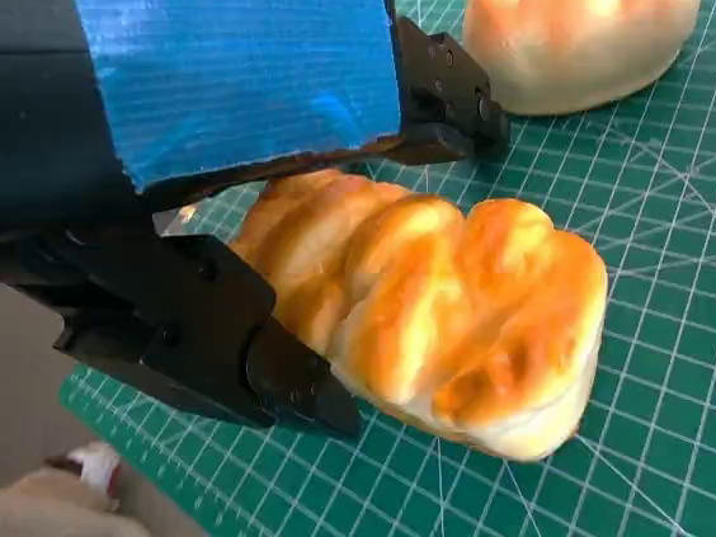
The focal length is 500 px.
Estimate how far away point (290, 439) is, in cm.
14.7
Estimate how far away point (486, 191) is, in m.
0.172
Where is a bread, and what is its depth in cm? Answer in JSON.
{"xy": [582, 13], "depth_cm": 14.8}
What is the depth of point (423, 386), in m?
0.103
